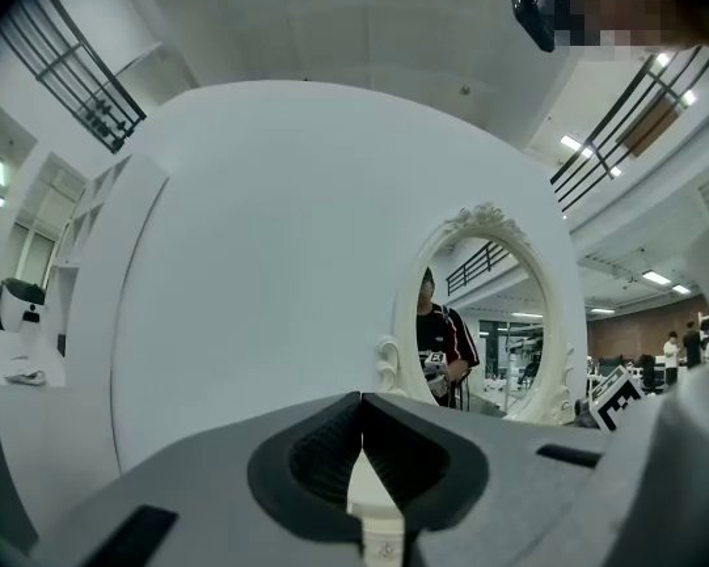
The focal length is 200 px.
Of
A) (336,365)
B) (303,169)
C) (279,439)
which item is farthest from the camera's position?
(303,169)

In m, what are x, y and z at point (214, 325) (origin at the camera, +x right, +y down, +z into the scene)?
(-0.447, 0.128, 0.545)

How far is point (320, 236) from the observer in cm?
58.2

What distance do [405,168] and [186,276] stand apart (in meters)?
0.868

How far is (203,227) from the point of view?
64.6cm

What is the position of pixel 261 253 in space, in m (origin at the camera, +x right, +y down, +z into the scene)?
(-0.294, -0.098, 0.594)

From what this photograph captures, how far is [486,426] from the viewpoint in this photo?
5.8cm

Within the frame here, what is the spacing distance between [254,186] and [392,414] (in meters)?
0.845

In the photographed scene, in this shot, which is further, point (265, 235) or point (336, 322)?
point (265, 235)

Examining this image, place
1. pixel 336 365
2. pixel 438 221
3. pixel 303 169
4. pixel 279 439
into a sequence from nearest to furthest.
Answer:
pixel 279 439 < pixel 336 365 < pixel 438 221 < pixel 303 169

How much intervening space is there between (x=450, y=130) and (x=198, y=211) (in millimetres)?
1134

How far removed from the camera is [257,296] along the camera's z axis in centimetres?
55.6

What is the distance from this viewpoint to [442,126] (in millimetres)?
738

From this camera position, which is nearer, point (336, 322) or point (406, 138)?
point (336, 322)

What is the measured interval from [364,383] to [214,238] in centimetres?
70.1

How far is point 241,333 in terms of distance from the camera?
53.0 centimetres

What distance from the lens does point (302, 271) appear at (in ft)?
1.836

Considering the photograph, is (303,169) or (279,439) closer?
(279,439)

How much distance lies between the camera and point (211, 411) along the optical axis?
0.467m

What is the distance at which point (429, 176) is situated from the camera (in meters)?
0.616

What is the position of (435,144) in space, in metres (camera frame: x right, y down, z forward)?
(0.322, -0.564, 0.680)

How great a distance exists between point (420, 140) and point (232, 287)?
0.881 m

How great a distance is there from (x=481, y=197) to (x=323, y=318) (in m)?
0.658
